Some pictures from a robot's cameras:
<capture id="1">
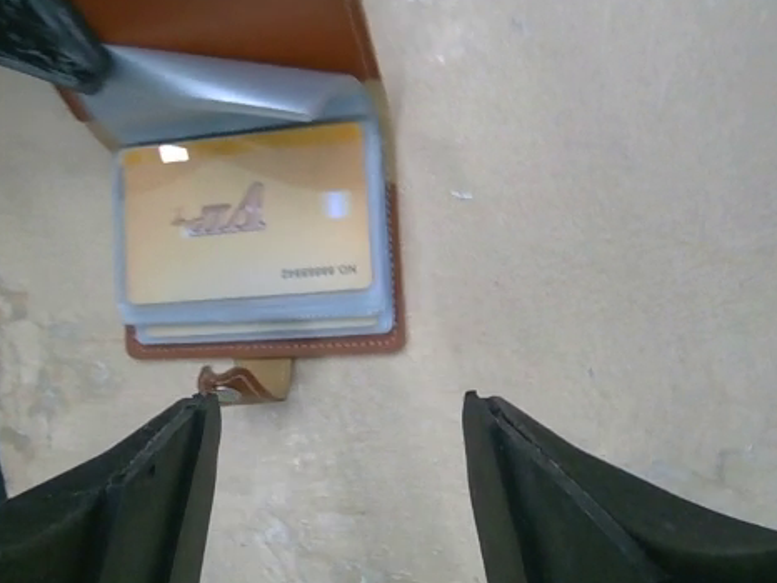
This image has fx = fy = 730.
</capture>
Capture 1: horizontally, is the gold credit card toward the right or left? Left.
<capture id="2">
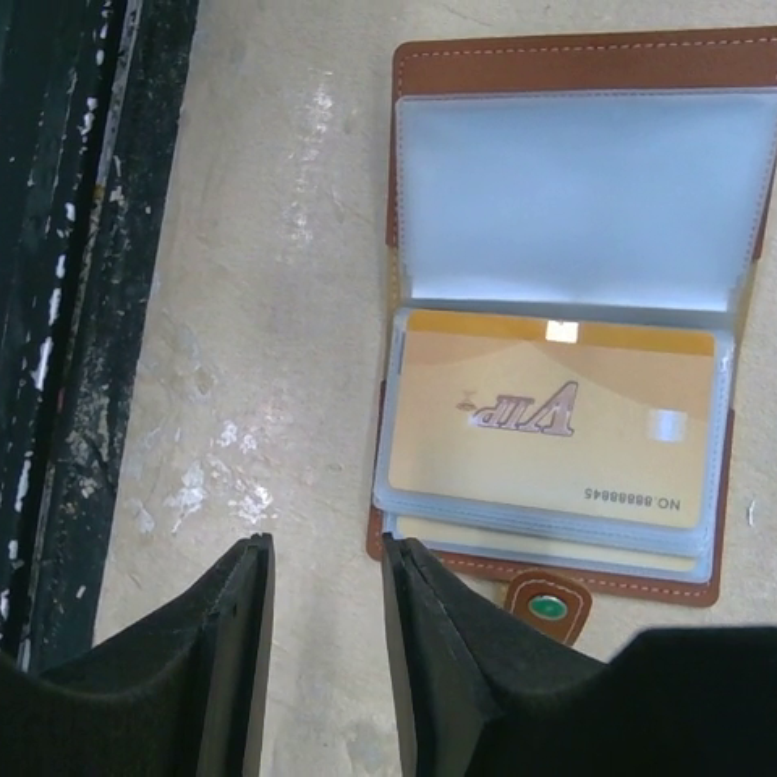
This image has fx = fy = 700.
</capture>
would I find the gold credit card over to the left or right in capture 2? Right.
